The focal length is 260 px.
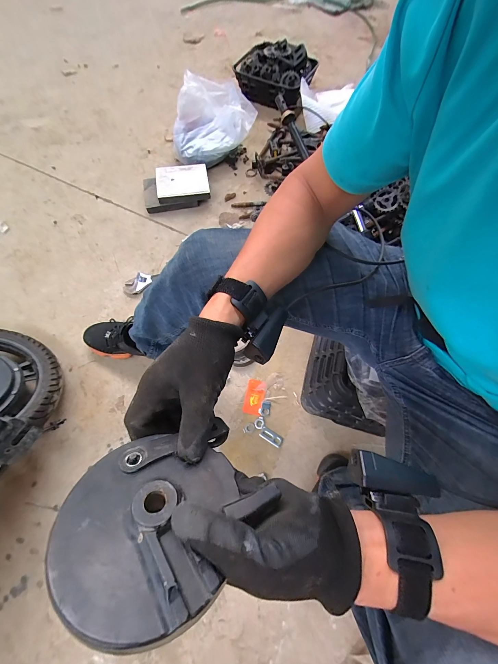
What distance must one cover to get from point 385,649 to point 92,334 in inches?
31.05

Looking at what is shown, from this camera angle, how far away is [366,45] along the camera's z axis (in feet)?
4.709

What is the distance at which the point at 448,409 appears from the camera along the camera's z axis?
34.5 centimetres

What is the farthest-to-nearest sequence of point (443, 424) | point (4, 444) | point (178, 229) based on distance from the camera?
point (178, 229) > point (4, 444) > point (443, 424)

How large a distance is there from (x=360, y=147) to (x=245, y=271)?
154 mm

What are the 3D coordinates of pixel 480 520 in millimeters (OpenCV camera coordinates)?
(185, 151, 209)

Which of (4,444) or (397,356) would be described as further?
(4,444)

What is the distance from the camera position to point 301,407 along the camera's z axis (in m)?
0.707

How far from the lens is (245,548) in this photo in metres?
0.161

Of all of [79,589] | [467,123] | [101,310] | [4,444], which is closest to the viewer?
[79,589]

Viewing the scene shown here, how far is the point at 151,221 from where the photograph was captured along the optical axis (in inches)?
37.52

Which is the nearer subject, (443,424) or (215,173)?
(443,424)

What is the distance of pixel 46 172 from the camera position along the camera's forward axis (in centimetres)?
105.2

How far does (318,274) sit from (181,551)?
0.343m

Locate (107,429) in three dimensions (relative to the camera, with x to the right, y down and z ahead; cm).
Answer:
(-36.6, 25.1, 67.4)

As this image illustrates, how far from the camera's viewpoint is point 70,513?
7.04 inches

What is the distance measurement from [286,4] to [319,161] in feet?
7.425

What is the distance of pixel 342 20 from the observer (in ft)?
5.042

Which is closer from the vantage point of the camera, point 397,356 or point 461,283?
point 461,283

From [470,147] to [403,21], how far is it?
10.1cm

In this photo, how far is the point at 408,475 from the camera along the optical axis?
0.759ft

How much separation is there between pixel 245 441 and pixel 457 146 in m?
0.657

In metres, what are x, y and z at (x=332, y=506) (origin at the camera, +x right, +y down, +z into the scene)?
(0.069, 0.144, 0.215)
